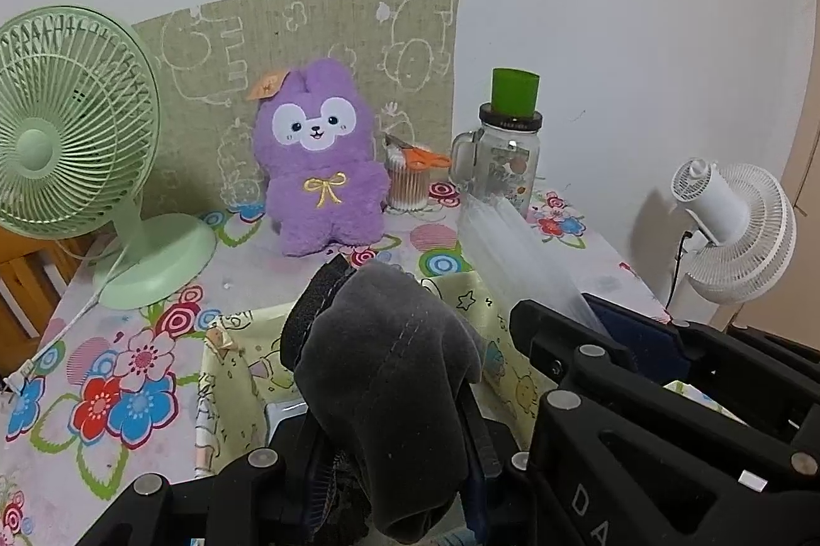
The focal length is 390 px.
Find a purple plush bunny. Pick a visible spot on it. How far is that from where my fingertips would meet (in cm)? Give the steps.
Where the fingertips would meet: at (389, 386), depth ≈ 13.1 cm
Purple plush bunny: at (328, 187), depth ≈ 38.6 cm
Ahead = object depth − fingertip depth = 38.6 − 13.1 = 25.5 cm
Right of the fingertips ≈ -6.3 cm
Down from the fingertips ≈ -13.5 cm
Total distance = √(ahead² + right² + down²) = √(25.5² + (-6.3)² + (-13.5)²) = 29.5 cm
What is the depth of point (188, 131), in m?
0.42
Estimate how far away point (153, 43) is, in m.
0.34
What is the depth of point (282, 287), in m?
0.38
